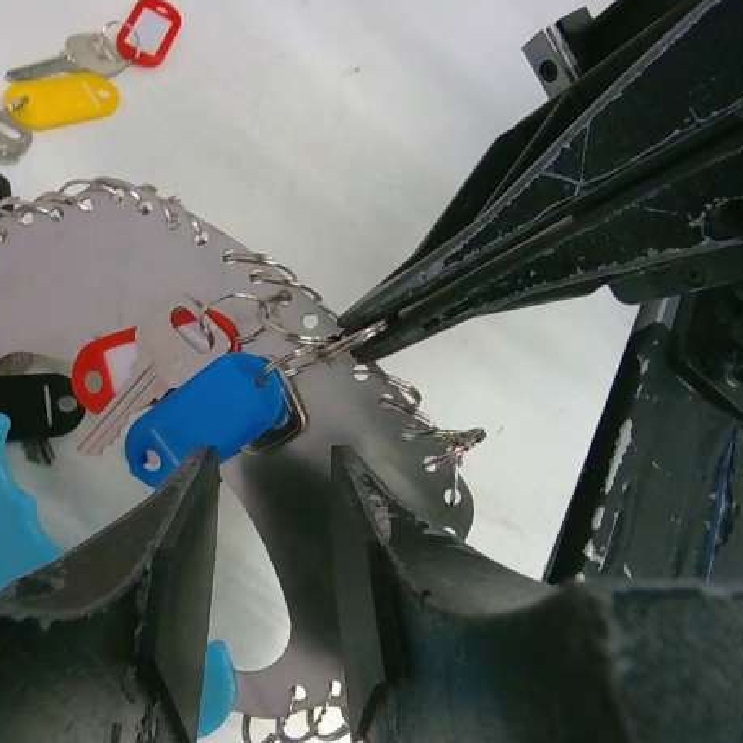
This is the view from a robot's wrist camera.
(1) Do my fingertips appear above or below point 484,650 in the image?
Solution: Above.
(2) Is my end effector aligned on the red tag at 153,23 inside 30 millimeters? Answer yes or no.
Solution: No.
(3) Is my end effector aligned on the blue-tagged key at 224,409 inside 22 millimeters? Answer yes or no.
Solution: Yes.
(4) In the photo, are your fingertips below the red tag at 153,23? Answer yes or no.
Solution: Yes.
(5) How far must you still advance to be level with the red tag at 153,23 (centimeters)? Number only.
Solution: 23.6
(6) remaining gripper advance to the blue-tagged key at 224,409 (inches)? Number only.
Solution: 0.5
